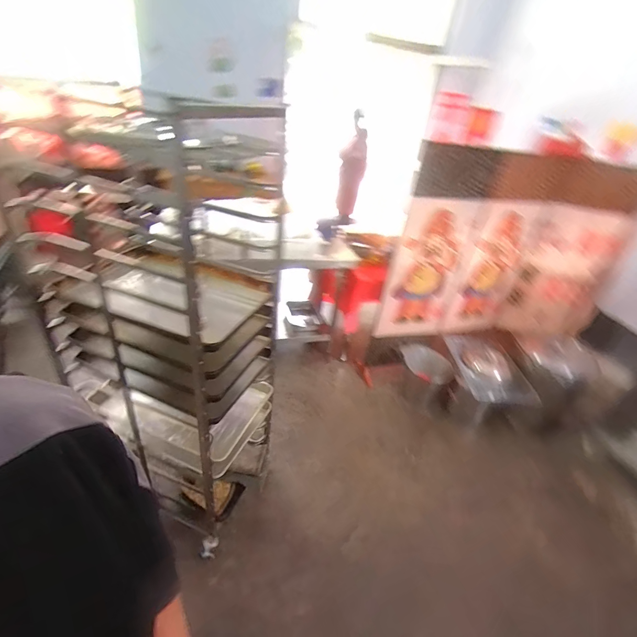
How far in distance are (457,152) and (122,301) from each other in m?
1.861

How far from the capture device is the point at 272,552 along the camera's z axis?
1.538 metres

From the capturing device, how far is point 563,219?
7.016ft

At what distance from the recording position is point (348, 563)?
1551 millimetres

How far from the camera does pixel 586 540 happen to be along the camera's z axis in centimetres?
168.8

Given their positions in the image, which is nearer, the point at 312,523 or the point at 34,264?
the point at 34,264

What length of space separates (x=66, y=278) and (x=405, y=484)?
6.034 feet

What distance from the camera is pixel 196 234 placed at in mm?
1173

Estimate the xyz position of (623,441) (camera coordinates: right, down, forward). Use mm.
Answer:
(1843, 745, 2158)

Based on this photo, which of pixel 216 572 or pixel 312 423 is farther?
pixel 312 423

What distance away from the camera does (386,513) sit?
5.914 feet

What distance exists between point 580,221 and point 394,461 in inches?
70.58

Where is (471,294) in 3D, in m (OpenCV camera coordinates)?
(1.076, -0.172, 2.517)

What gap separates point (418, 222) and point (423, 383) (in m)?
1.056

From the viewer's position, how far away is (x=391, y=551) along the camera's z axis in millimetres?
1663

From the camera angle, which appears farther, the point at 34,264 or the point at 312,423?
the point at 312,423

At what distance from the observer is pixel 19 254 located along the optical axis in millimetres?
1032

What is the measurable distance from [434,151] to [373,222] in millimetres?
522

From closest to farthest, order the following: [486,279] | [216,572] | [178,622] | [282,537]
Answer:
[178,622], [216,572], [282,537], [486,279]

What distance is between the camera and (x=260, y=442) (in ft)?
5.508

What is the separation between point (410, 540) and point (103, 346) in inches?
64.14

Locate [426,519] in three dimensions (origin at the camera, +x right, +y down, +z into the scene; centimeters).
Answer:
(55.6, 103.4, 183.4)

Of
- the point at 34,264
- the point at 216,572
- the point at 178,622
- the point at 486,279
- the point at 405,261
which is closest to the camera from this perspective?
the point at 178,622
